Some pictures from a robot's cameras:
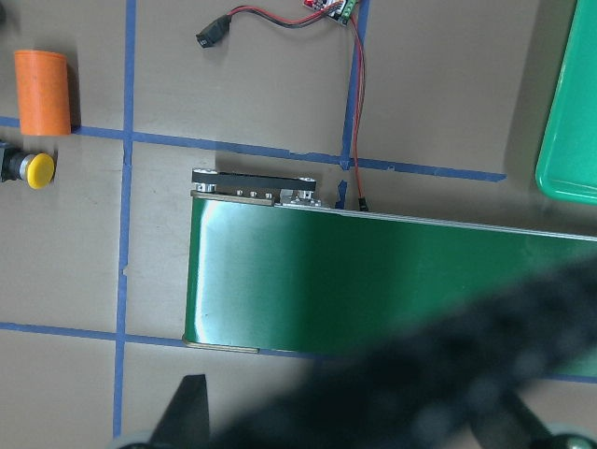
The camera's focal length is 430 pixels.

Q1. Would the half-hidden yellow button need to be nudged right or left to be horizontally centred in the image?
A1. right

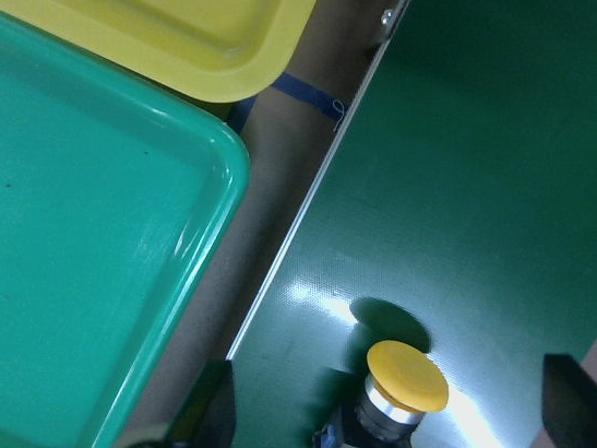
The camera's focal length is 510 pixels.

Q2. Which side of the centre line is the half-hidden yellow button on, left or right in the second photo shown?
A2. right

